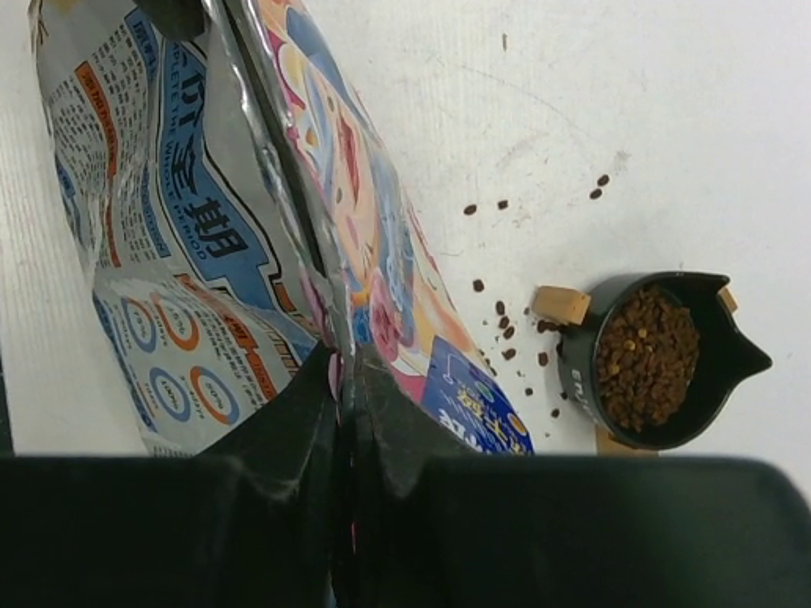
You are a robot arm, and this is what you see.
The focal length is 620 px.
The lateral correction needed for the scoop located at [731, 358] is to the right.
Ignoring sideways offset, the scoop is ahead of the fingertips along the gripper's axis by 16.1 cm.
